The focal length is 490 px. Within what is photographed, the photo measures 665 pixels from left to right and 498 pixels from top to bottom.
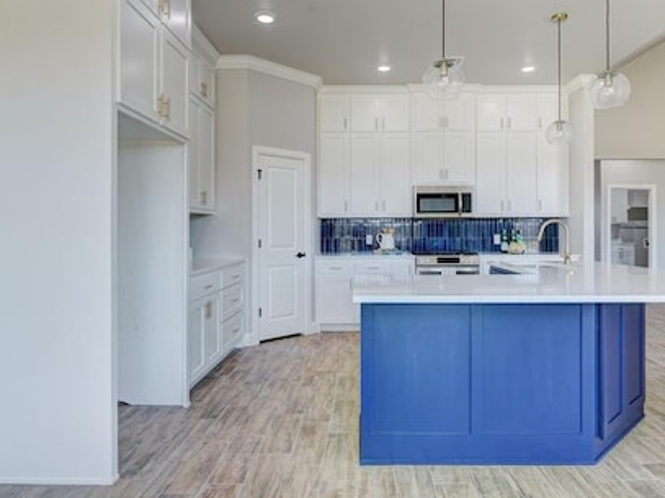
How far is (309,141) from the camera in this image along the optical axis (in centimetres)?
565

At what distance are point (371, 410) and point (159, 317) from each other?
65.1 inches

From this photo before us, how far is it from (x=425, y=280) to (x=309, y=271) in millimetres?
2836

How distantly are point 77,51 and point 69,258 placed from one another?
3.21ft

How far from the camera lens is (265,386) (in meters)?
3.87

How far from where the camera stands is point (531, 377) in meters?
2.45

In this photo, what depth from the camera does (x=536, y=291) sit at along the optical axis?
7.49 feet

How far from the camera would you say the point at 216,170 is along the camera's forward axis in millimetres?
5055

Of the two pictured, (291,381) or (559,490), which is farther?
(291,381)

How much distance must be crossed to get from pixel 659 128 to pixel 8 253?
8754 mm

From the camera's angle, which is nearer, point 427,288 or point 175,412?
point 427,288

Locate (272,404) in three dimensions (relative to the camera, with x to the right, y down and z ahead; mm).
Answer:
(-412, 1082, 3478)

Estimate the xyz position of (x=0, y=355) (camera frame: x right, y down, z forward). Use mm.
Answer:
(-1555, 496, 2421)

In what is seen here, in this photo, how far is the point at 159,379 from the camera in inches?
136

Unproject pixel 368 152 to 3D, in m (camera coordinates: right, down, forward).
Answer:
(0.45, -1.19, 5.90)

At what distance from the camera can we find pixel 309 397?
11.8 ft

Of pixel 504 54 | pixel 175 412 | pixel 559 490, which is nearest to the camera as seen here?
pixel 559 490

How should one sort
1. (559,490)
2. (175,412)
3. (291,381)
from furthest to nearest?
(291,381)
(175,412)
(559,490)

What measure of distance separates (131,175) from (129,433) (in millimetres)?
1629

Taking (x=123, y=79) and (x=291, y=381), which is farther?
(x=291, y=381)

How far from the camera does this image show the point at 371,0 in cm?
370

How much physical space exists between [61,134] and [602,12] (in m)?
4.06

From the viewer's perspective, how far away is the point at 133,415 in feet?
10.9
